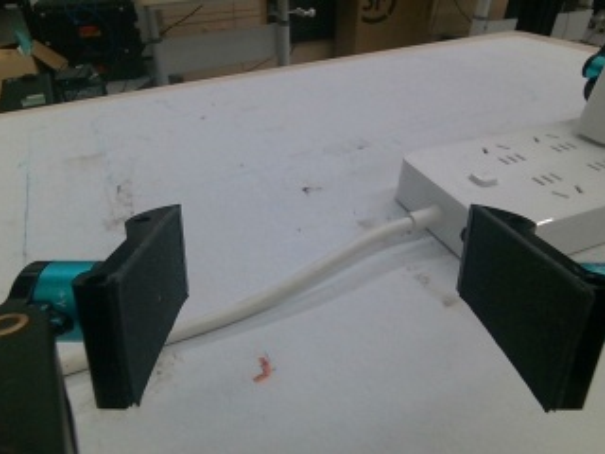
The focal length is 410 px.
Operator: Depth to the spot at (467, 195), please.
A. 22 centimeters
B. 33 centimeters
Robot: A. 22 centimeters
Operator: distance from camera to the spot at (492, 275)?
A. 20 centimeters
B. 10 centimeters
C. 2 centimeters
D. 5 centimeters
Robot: B. 10 centimeters
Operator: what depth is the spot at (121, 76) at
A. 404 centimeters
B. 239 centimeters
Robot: B. 239 centimeters
